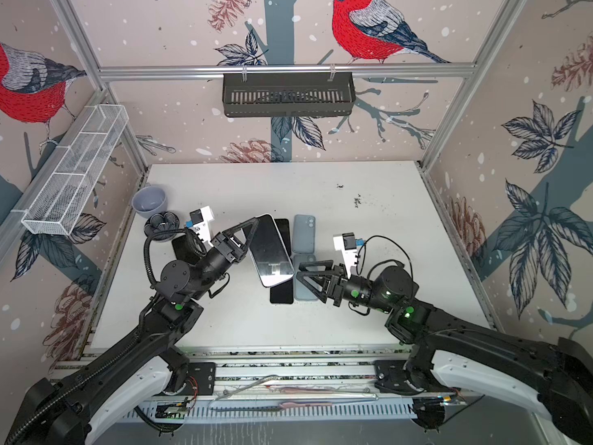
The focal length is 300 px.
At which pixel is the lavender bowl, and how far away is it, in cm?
(147, 201), 108.3 cm
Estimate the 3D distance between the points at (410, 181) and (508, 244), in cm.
43.0
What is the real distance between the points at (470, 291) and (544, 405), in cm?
47.8
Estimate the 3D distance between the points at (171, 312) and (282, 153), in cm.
82.6
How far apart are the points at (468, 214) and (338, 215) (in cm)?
43.0
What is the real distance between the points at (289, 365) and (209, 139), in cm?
84.9
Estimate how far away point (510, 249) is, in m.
0.83
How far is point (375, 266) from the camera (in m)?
0.61
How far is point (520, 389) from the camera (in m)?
0.50
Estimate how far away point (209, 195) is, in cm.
115.1
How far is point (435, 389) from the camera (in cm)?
72.2
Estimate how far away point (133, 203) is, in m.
1.04
